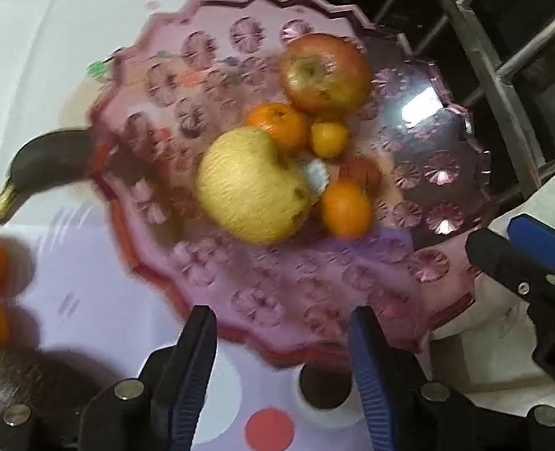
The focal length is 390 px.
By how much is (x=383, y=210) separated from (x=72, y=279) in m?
0.23

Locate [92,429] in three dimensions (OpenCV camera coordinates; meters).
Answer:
(-0.033, 0.036, 0.056)

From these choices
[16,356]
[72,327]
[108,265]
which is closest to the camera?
[16,356]

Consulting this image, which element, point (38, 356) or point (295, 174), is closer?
point (38, 356)

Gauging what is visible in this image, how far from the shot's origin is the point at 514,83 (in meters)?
0.34

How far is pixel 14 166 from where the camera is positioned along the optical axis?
218mm

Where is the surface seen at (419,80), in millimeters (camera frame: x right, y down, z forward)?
(119, -121, 295)

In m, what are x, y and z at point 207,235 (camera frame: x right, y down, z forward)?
(-0.043, 0.006, 0.234)

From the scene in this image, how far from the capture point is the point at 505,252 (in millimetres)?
149

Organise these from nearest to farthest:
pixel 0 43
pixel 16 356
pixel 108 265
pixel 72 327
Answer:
pixel 16 356
pixel 72 327
pixel 108 265
pixel 0 43

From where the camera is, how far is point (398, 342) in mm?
198

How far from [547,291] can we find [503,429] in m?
0.08

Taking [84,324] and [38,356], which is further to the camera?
[84,324]

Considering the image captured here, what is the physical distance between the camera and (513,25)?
12.48 inches

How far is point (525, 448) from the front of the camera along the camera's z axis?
5.8 centimetres

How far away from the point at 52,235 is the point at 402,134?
279mm

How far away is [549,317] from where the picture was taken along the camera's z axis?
113 millimetres

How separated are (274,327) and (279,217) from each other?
0.06 metres

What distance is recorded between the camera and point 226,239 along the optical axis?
0.24 meters

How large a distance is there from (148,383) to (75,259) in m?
0.19

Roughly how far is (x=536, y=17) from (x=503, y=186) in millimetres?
184

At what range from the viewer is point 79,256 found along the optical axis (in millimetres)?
231

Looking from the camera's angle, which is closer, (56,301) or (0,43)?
(56,301)
